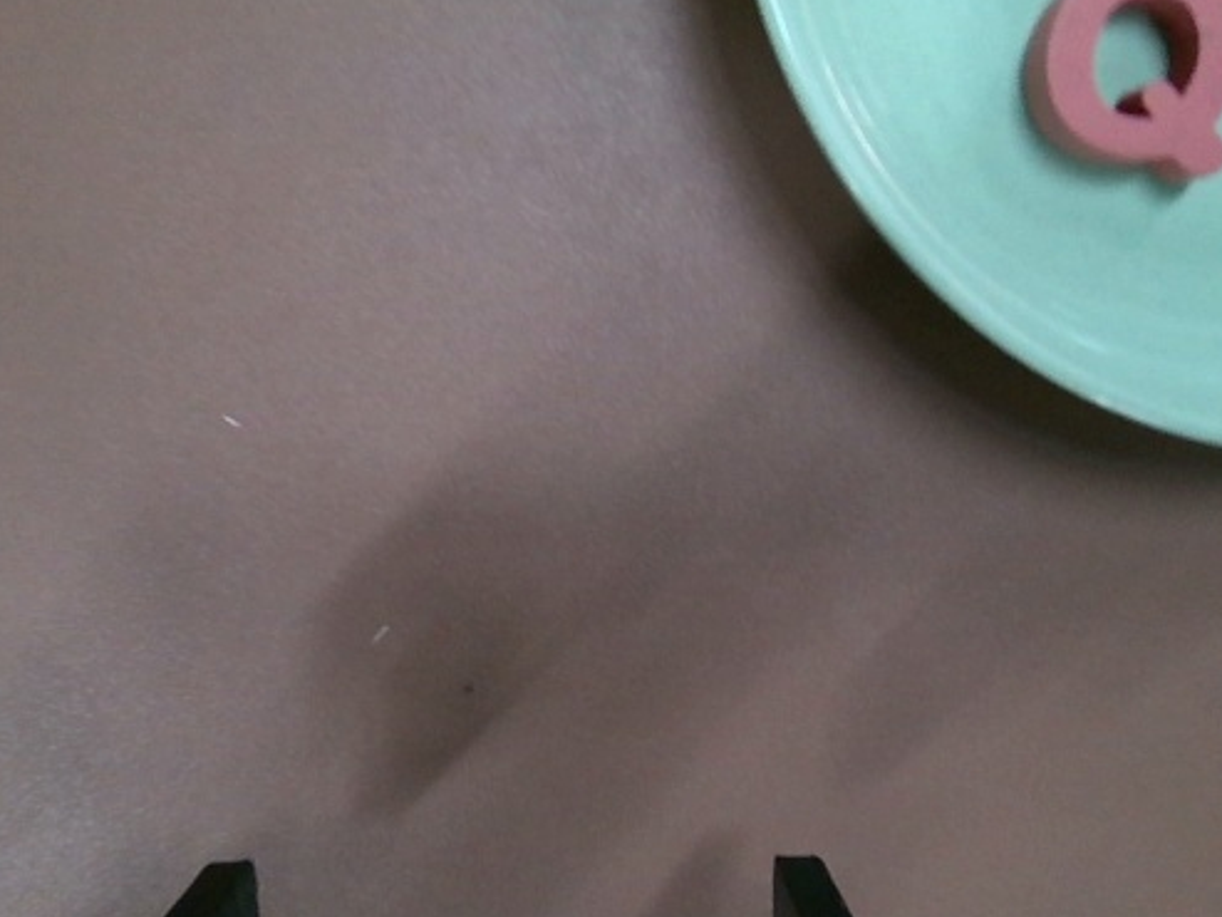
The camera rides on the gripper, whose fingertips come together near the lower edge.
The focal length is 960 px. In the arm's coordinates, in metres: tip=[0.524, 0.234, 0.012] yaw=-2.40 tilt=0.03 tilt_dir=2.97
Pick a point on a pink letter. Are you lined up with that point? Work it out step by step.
Pink letter: pixel (1158, 127)
Where the gripper would land: (518, 833)
Error right in the picture: about 0.110 m
Error up in the picture: about 0.126 m
Picture right, in the arm's axes = (cos(yaw), sin(yaw)) = (cos(-2.40), sin(-2.40)) = (-0.737, -0.675)
Picture up, in the arm's axes = (-sin(yaw), cos(yaw)) = (0.675, -0.737)
Move = error right * picture right + error up * picture up = 0.110 * (-0.737, -0.675) + 0.126 * (0.675, -0.737) = (0.004, -0.167) m
Target = tip + move = (0.524, 0.234) + (0.004, -0.167) = (0.528, 0.067) m
Length of the move = sqrt(0.004^2 + (-0.167)^2) = 0.167 m
Lined up (within 0.02 m)? 0.167 >= 0.02, so no
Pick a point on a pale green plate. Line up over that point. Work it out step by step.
Pale green plate: pixel (1198, 308)
Where the gripper would land: (518, 833)
Error right in the picture: about 0.122 m
Error up in the picture: about 0.096 m
Picture right, in the arm's axes = (cos(yaw), sin(yaw)) = (cos(-2.40), sin(-2.40)) = (-0.737, -0.675)
Picture up, in the arm's axes = (-sin(yaw), cos(yaw)) = (0.675, -0.737)
Move = error right * picture right + error up * picture up = 0.122 * (-0.737, -0.675) + 0.096 * (0.675, -0.737) = (-0.025, -0.153) m
Target = tip + move = (0.524, 0.234) + (-0.025, -0.153) = (0.499, 0.081) m
Length of the move = sqrt((-0.025)^2 + (-0.153)^2) = 0.155 m
Lined up to begin with (within 0.02 m)? 0.155 >= 0.02, so no
